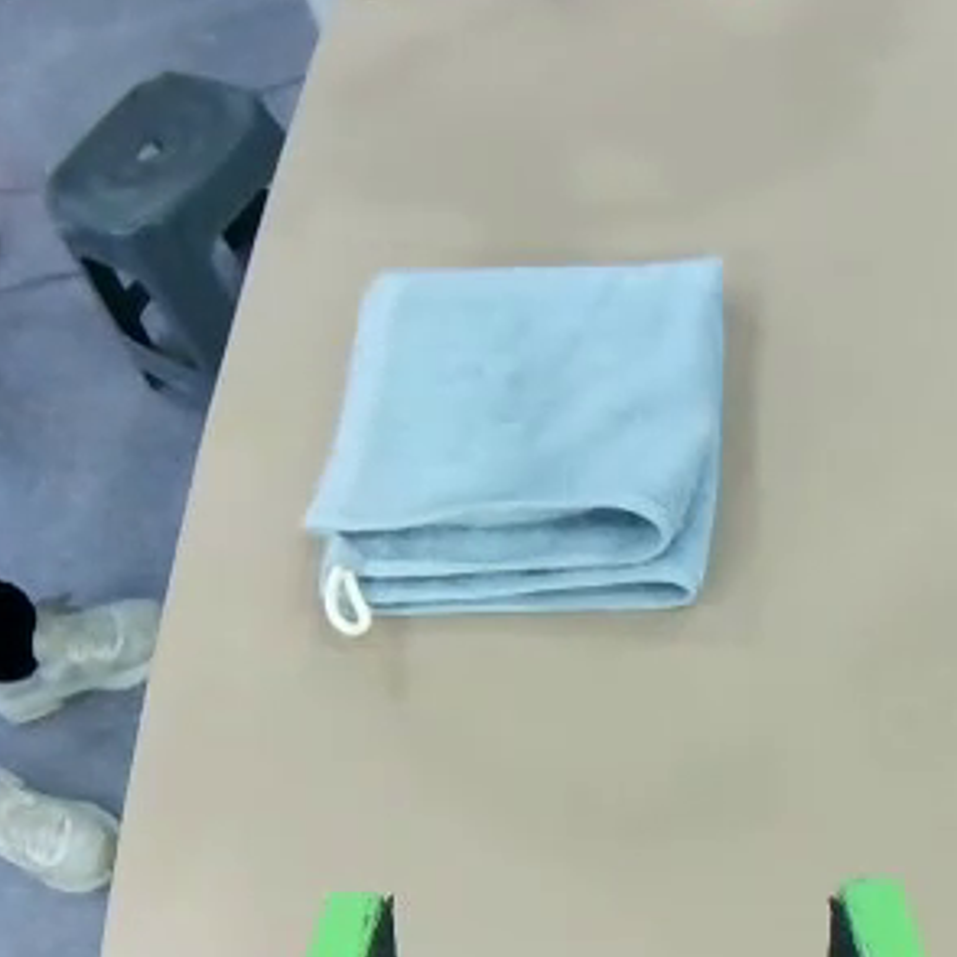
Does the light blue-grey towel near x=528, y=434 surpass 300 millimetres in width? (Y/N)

N

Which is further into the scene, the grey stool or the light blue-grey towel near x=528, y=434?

grey stool

